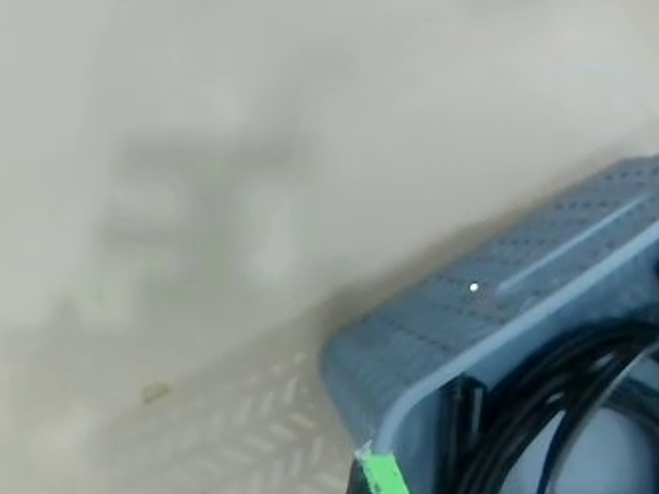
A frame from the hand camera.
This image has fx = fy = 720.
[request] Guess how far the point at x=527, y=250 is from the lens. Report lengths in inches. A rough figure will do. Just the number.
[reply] 11
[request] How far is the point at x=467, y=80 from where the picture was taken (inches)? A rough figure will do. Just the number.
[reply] 13
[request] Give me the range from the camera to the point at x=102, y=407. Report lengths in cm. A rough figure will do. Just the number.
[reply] 30
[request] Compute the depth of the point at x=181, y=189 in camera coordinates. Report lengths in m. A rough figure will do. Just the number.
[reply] 0.30
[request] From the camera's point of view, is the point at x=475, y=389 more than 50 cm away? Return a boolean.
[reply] false
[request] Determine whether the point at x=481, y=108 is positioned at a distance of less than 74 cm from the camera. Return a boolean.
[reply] true
